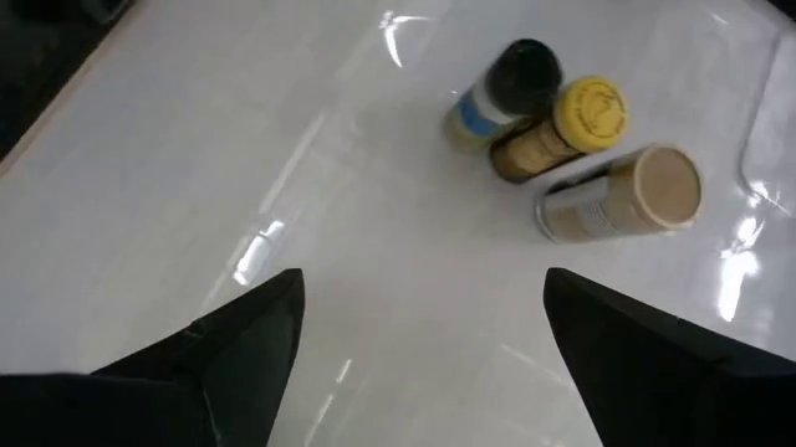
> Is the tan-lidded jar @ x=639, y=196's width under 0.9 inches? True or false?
false
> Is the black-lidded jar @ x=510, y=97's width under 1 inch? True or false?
false
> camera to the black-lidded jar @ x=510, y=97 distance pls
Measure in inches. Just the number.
10.1
